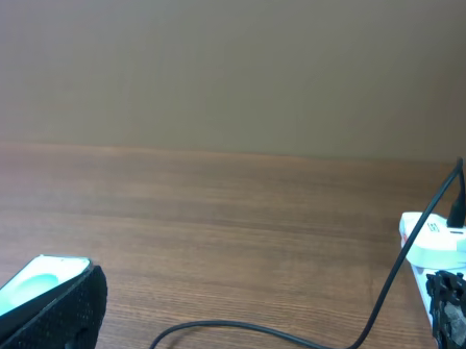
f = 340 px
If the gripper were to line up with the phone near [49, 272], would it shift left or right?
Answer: Hmm, left.
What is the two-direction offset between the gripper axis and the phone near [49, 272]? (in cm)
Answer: It's 23.0 cm left and 17.6 cm down.
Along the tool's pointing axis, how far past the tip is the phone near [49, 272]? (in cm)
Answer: 19.7 cm forward.
